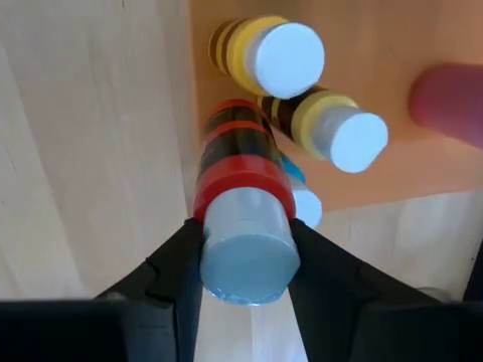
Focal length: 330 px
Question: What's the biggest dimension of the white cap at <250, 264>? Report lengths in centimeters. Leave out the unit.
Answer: 3.4

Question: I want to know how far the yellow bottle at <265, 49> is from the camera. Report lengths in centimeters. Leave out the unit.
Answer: 11.8

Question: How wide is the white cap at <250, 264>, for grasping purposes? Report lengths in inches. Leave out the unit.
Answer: 0.9

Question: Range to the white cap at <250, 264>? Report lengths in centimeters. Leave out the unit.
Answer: 8.7

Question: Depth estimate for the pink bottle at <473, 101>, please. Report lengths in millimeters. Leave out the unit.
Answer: 197

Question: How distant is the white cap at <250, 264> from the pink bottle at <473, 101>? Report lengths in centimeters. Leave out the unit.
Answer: 19.7

